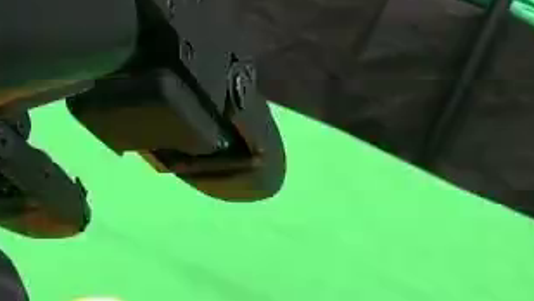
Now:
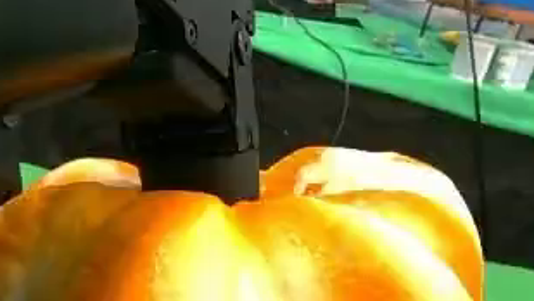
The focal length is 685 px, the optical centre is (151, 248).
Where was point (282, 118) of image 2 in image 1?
out of view
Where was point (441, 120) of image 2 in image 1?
out of view
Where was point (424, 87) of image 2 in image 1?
out of view
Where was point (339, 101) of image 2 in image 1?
out of view
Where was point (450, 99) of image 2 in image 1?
out of view
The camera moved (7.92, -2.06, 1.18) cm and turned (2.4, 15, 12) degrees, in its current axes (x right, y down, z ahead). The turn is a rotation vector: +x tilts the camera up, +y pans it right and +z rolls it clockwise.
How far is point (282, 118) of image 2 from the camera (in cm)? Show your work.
Match in image 1: out of view, so can't triangulate
Estimated depth ≈ 93.3 cm
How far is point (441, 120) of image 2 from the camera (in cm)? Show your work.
Match in image 1: out of view, so can't triangulate
Estimated depth ≈ 92.1 cm
